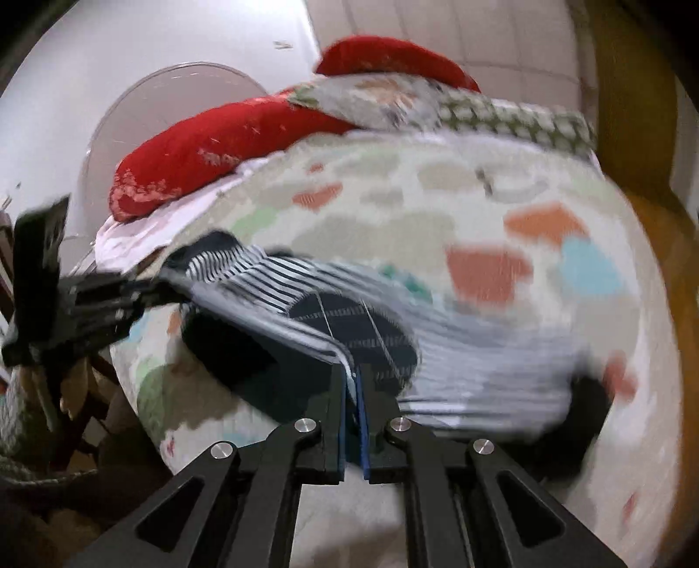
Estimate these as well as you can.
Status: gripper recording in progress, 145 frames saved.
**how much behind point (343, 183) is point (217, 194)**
About 0.109 m.

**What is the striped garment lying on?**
It is lying on a bed covered with a heart-patterned spread.

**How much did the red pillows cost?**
Can't tell from the photo.

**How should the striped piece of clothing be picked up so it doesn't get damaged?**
Pinch a fold of the fabric gently and lift it slowly so it doesn't stretch or snag.

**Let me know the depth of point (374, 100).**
About 0.565 m.

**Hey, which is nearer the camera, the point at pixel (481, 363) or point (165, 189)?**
The point at pixel (481, 363).

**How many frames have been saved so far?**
145 frames

